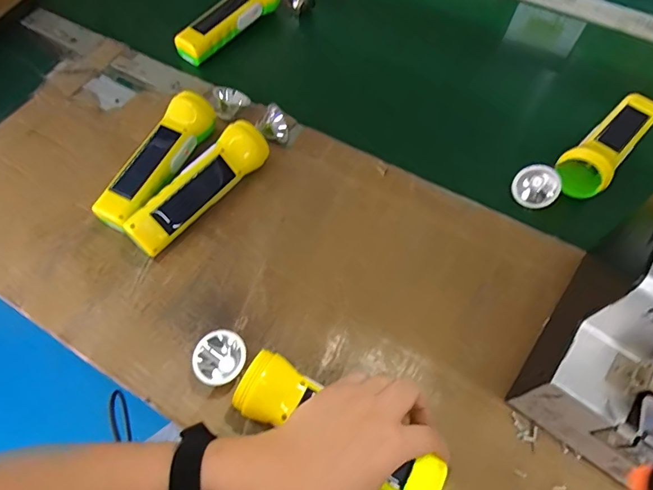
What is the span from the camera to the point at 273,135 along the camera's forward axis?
490 mm

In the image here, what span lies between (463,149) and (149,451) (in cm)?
81.9

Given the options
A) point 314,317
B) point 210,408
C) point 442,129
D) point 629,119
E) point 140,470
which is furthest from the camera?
point 442,129

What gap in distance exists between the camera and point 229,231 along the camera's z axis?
44.2cm

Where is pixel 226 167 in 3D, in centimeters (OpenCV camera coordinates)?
(-10.1, -7.8, 43.7)

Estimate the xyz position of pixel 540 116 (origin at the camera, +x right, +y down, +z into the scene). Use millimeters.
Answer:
(405, -245, 863)

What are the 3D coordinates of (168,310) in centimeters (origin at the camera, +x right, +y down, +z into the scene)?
(-14.8, 6.1, 40.0)

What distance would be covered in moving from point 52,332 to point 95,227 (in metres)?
0.12

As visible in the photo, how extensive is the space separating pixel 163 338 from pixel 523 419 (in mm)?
315

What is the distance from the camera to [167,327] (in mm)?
391

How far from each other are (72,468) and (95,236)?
8.81 inches

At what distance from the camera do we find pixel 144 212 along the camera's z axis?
1.335ft

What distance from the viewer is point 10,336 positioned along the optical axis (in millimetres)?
1198

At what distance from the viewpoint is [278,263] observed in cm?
43.2

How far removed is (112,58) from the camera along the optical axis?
1.862 feet

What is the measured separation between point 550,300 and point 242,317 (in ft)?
0.94

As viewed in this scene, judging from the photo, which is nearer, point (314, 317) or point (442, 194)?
point (314, 317)

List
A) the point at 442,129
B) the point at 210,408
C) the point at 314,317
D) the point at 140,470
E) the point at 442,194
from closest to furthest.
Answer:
the point at 140,470, the point at 210,408, the point at 314,317, the point at 442,194, the point at 442,129

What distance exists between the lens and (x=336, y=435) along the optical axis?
0.29 m

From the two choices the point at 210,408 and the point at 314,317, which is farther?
the point at 314,317

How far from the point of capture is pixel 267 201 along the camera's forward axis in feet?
1.51

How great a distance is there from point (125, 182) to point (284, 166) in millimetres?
169
